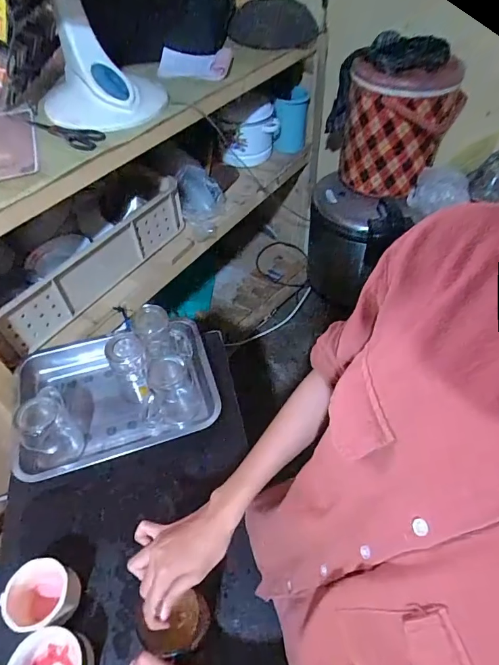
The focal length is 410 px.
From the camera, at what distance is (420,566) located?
0.259 m

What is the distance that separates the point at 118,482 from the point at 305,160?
1.392 metres

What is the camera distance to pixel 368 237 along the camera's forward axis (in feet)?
4.000

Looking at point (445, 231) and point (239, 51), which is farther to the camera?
point (239, 51)

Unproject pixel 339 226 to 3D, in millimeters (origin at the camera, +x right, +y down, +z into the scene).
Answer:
(269, -315, 1213)

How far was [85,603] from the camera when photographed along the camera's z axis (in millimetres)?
552

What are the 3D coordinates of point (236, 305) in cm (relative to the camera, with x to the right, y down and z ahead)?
(-5.2, -10.9, 161.9)

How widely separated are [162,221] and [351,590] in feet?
3.041

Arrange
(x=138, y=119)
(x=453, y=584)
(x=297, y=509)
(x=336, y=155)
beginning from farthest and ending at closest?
(x=336, y=155) → (x=138, y=119) → (x=297, y=509) → (x=453, y=584)

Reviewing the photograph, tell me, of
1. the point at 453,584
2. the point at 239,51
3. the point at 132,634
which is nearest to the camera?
the point at 453,584

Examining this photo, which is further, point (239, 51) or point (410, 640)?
point (239, 51)

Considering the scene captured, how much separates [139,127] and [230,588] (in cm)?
83.8

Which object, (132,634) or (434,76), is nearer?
(132,634)

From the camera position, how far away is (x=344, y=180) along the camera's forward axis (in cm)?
126.0

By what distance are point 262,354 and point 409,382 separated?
55.40 inches

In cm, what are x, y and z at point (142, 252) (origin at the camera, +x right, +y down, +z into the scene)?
(-27.6, -20.7, 104.9)

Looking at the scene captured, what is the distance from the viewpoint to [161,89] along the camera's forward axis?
98.1 cm

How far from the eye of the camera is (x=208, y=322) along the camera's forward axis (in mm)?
1529

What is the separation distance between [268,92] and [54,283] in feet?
2.863

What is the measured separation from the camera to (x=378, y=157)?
1181 millimetres

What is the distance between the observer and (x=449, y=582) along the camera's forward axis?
0.239m

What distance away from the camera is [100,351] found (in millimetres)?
825

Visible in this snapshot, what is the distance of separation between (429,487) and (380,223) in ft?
3.474
